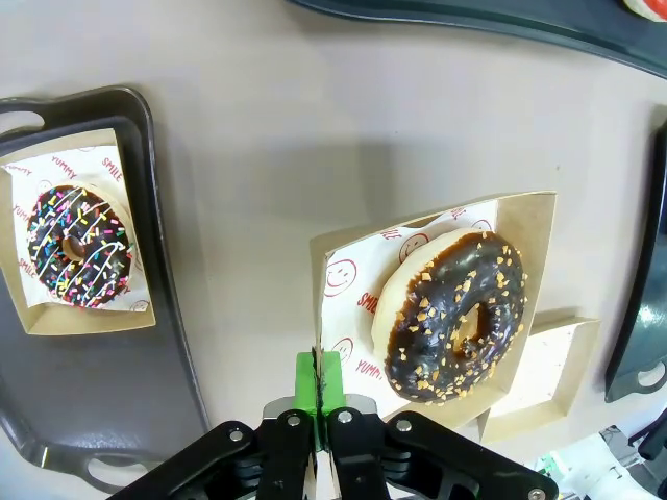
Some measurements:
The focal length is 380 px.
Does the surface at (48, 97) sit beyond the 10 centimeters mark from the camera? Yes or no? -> Yes.
